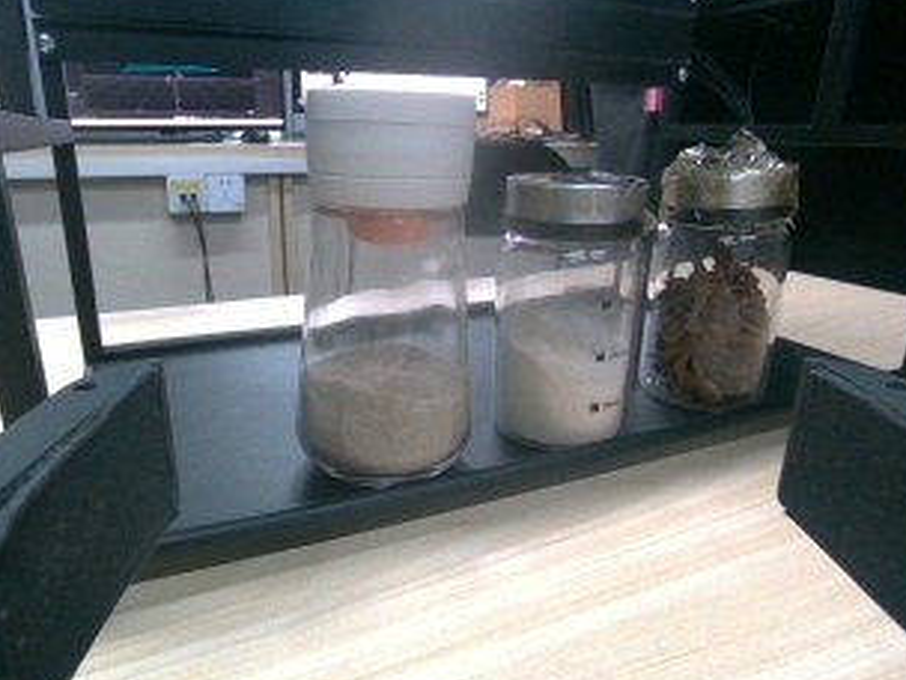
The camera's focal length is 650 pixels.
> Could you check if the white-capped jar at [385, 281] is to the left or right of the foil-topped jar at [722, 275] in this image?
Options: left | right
left
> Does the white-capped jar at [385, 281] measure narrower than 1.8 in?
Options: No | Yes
No
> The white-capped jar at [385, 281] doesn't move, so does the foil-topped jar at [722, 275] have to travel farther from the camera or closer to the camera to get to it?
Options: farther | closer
closer
